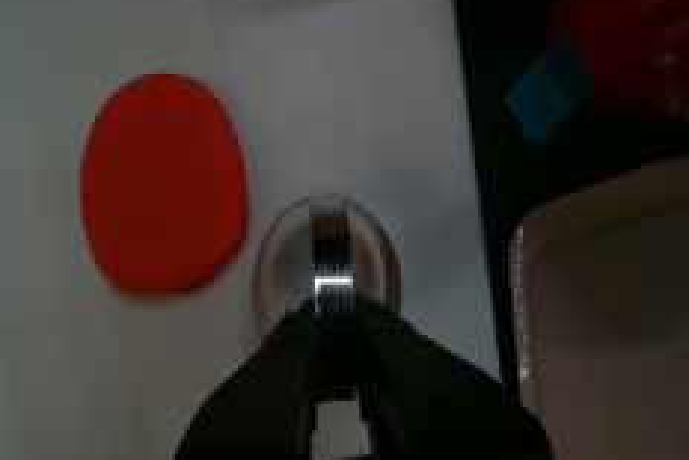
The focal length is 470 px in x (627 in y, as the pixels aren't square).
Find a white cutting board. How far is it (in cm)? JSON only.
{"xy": [316, 34], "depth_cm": 21.7}
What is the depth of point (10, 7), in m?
0.223
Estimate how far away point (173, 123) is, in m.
0.217
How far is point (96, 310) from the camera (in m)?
0.231
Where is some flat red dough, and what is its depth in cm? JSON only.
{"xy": [167, 182], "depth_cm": 21.8}
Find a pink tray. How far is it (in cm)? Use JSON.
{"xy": [610, 301], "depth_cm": 23.6}
